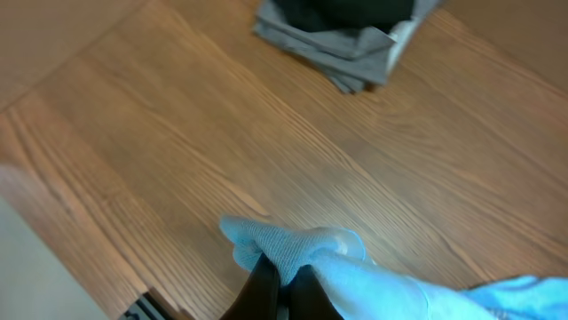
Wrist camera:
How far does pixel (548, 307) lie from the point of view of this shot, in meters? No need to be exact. Its depth is about 0.43 m.
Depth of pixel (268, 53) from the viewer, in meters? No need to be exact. About 0.54 m.
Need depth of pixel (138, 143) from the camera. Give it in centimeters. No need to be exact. The camera is 48 cm from pixel (138, 143).
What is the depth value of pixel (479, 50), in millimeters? Roughly 554 mm.
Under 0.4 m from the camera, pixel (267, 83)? no
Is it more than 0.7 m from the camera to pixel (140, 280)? no
